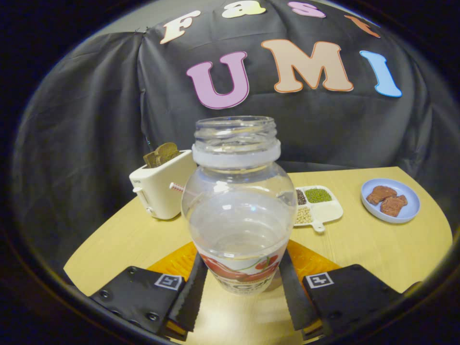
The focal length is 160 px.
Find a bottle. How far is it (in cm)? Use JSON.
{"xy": [239, 195], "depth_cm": 7.4}
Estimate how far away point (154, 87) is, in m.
0.640
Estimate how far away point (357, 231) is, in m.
0.243
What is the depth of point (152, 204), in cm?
37.7
